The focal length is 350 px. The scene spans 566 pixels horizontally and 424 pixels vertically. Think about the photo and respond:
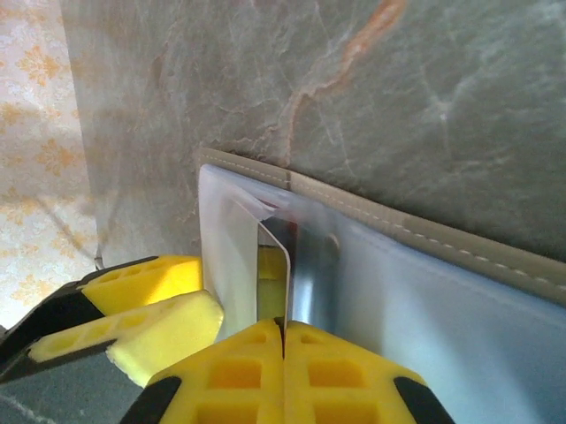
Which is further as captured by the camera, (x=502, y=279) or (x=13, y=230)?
(x=13, y=230)

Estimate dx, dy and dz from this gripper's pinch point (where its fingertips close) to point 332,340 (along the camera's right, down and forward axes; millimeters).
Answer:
(10, -5, -15)

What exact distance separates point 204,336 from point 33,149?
57.0 centimetres

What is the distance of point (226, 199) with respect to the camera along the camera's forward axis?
0.12 metres

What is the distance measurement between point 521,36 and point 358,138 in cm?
3.8

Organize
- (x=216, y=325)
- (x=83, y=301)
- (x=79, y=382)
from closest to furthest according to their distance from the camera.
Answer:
(x=79, y=382) < (x=216, y=325) < (x=83, y=301)

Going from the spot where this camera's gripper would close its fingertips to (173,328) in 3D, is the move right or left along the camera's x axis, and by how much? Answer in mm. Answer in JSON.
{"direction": "left", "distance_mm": 40}

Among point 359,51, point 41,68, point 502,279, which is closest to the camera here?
point 502,279

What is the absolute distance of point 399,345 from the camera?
78 millimetres

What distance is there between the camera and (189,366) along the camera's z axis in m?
0.07

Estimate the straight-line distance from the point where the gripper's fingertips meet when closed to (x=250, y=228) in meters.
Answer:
0.04

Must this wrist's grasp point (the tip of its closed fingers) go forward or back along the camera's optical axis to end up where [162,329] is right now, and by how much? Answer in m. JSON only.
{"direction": "forward", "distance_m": 0.025}

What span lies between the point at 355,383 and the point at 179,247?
0.17m

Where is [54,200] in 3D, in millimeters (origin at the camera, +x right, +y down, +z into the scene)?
(-382, -13, 563)

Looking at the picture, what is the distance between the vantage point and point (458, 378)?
67 millimetres

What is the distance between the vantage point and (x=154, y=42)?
193mm

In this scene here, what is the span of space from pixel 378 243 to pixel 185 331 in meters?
0.08

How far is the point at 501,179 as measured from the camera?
0.06 m

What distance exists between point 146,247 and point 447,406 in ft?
0.86

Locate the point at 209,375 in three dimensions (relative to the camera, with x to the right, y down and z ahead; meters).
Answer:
(-0.015, 0.032, 0.066)

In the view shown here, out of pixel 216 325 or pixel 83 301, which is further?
pixel 83 301

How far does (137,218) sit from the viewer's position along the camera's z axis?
0.957 feet

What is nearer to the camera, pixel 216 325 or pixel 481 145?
pixel 481 145

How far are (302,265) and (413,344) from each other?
3.8 cm

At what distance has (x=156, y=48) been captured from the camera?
0.628 feet

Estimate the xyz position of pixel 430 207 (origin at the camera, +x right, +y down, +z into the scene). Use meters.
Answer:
(0.030, 0.000, 0.073)

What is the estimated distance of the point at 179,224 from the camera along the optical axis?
0.21 m
